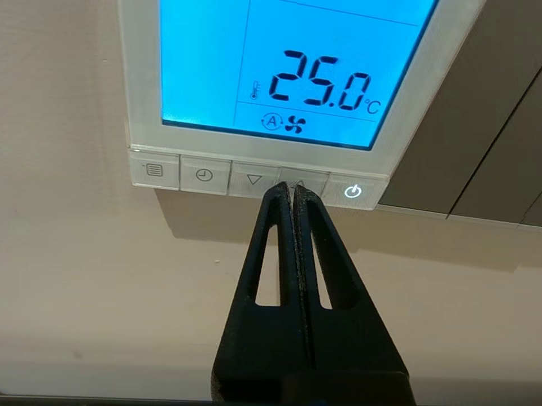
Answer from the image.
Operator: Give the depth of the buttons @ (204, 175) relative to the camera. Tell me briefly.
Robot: Close to 119 mm.
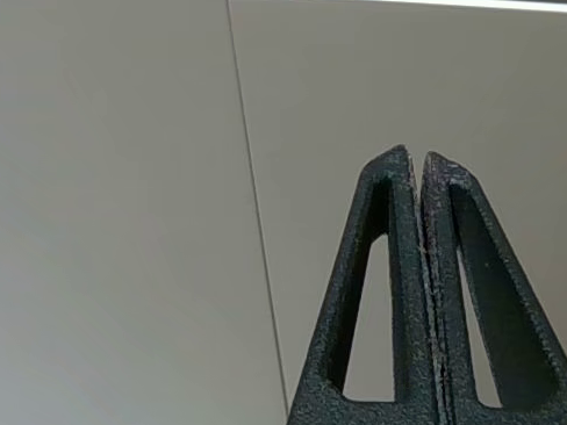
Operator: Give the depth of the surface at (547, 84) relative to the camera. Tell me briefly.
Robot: Close to 286 mm.
